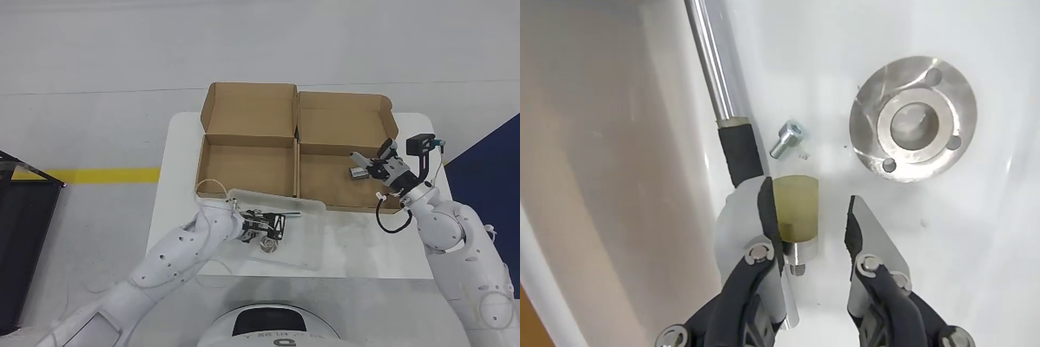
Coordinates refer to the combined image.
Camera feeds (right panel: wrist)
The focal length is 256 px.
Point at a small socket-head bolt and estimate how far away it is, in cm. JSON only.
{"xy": [789, 138], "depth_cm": 14.0}
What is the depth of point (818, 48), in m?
0.122
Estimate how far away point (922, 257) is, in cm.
14.6
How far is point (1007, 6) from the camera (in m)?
0.097
